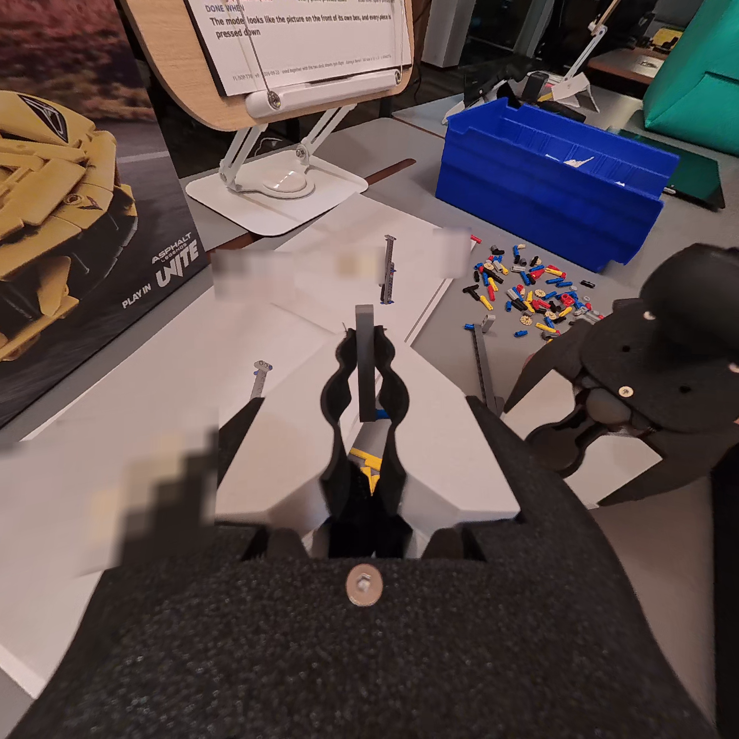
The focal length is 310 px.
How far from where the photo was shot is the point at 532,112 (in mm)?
512

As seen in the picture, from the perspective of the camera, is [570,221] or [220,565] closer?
[220,565]

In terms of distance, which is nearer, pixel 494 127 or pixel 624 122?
pixel 494 127

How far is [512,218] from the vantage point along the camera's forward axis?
44.6cm

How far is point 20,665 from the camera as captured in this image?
0.489 ft

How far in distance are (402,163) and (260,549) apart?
65.0cm

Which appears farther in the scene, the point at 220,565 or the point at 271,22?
the point at 271,22

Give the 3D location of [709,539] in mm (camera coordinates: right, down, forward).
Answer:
(252, 126, 230)

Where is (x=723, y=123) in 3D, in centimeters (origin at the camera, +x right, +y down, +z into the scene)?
(99.1, -68.9, 86.8)

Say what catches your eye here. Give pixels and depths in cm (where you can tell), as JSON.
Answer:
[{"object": "open white instruction booklet", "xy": [168, 400]}, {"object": "flat dark grey plastic beam", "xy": [365, 361], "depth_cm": 14.1}, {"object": "blue pin", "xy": [382, 413]}]

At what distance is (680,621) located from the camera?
7.72 inches

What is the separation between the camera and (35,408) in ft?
0.726

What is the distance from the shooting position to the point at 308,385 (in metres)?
0.101

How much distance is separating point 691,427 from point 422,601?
18.0cm

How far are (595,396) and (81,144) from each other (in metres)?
0.350

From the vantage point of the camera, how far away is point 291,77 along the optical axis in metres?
0.285

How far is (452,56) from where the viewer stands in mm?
4131
